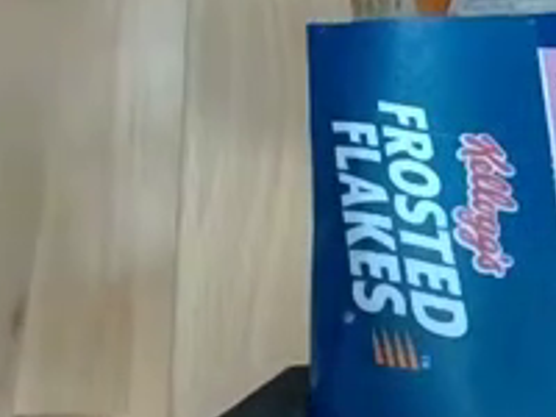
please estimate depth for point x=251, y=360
Maybe 23.2 cm.

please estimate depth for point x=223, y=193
Maybe 25.9 cm.

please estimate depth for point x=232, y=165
Maybe 26.5 cm.

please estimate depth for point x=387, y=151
Maybe 10.5 cm.

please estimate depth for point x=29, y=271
Maybe 41.1 cm.

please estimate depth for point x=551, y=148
Maybe 10.2 cm.

